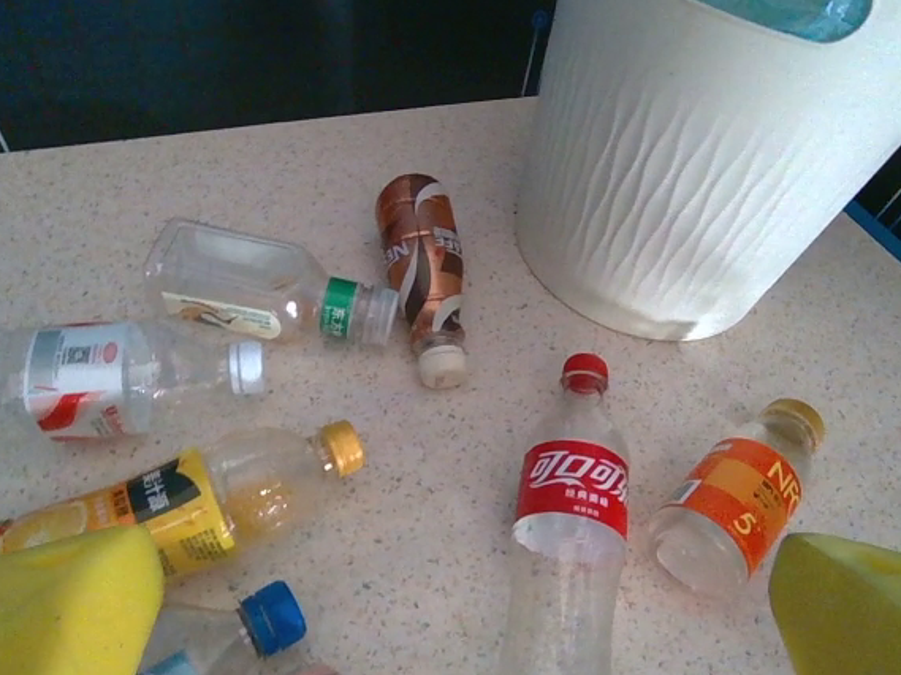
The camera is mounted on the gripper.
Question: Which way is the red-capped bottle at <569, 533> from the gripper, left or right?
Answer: right

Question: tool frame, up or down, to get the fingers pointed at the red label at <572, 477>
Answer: down

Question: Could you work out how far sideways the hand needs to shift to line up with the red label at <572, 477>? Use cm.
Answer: right: 6 centimeters

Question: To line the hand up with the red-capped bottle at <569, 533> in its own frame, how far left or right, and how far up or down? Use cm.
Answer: right: 5 centimeters, then down: 16 centimeters

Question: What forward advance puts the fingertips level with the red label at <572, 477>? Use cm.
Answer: ~20 centimeters

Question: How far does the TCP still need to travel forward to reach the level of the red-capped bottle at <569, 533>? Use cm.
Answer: ~17 centimeters

